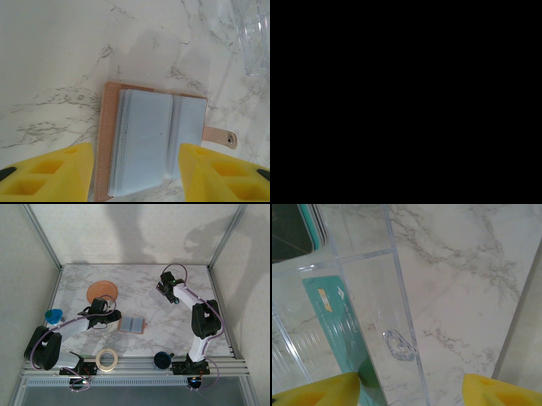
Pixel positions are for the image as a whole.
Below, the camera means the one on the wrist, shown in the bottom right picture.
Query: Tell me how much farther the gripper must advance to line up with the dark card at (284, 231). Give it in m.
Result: 0.061
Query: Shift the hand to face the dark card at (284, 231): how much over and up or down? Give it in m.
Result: left by 0.087 and up by 0.073
